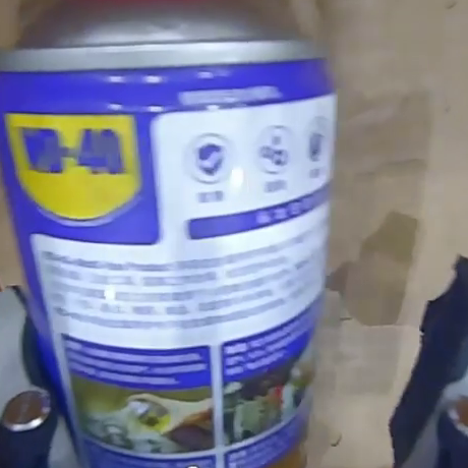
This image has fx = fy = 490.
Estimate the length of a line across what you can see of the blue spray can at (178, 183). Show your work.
Actual size: about 5.2 cm
Opposite edges: (2, 183), (331, 183)
Size in the image = 331 - 2 = 329 px
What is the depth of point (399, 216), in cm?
13.2
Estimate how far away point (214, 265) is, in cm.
7.2
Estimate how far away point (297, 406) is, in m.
0.09
